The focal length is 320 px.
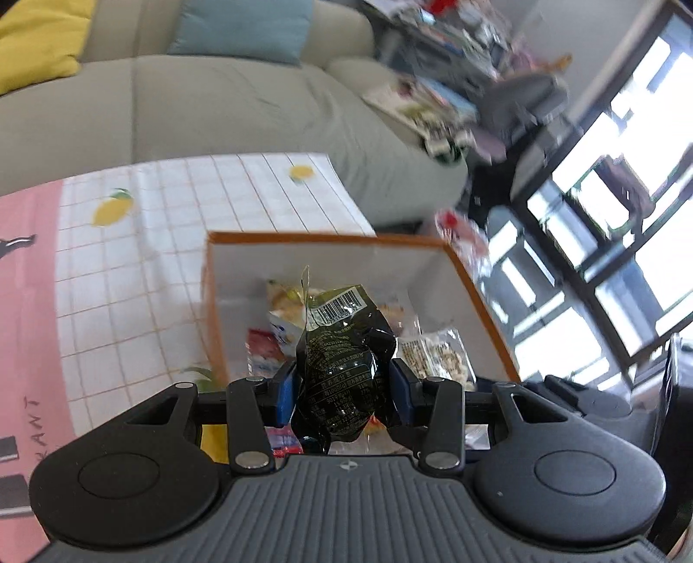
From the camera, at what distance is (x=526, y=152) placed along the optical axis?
1.038 meters

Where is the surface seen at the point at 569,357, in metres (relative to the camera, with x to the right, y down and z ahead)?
(1.393, 0.423, 1.665)

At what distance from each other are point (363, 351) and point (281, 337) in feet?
0.561

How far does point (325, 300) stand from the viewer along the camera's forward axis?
6.00 inches

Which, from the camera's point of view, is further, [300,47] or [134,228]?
[300,47]

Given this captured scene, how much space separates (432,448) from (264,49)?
110.1 cm

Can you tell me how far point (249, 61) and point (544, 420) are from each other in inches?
41.98

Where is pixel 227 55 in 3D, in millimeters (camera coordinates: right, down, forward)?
(-370, -719, 742)

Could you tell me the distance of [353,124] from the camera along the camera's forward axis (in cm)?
74.8

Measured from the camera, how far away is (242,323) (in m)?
0.338

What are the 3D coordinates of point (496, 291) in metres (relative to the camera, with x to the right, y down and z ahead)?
(0.901, 0.004, 1.835)

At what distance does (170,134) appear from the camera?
480 mm

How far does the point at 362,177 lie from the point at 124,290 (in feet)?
2.048

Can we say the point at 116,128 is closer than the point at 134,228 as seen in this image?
No

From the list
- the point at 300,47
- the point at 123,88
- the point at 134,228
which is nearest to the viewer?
the point at 134,228

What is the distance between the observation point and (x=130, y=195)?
367 mm

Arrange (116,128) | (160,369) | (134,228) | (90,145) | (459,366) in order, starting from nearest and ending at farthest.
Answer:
(459,366)
(160,369)
(134,228)
(90,145)
(116,128)

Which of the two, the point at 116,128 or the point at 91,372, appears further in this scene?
the point at 116,128

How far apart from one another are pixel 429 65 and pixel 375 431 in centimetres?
148.4

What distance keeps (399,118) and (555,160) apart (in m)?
1.497

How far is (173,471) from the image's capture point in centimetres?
5.1

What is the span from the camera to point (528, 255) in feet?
6.208

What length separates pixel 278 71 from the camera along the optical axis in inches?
30.57
